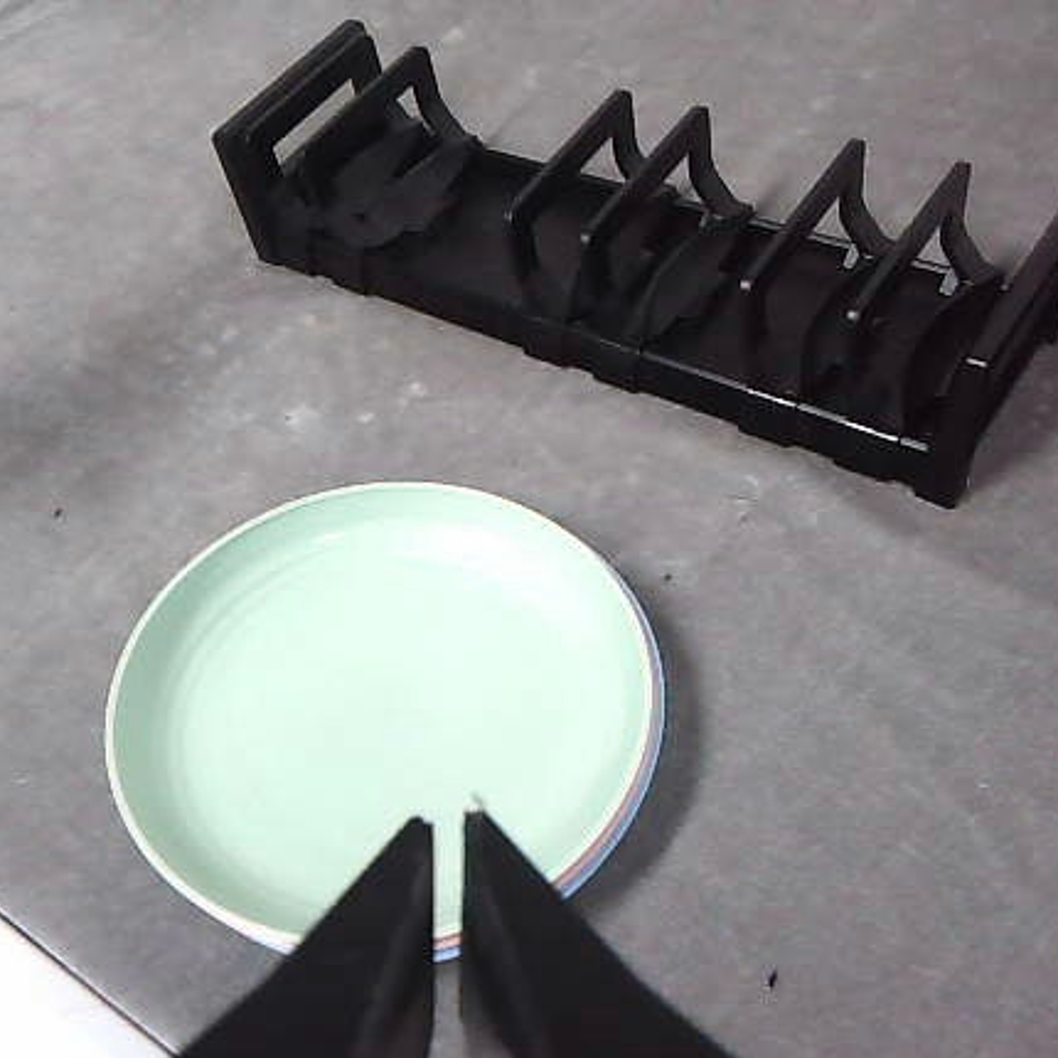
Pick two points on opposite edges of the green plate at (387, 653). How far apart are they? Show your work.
Actual span ~ 21.0 cm
Edge pixels: (107, 720), (660, 720)
Span in the image = 660 - 107 = 553 px
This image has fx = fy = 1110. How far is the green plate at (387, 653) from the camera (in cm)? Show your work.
Depth = focal length * actual span / span in the image = 1110 * 21.0 / 553 = 42.2 cm
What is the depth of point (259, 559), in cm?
47.2
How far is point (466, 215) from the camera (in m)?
0.616
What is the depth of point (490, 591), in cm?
46.2
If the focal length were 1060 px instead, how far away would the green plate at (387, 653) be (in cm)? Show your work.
Depth = focal length * actual span / span in the image = 1060 * 21.0 / 553 = 40.3 cm
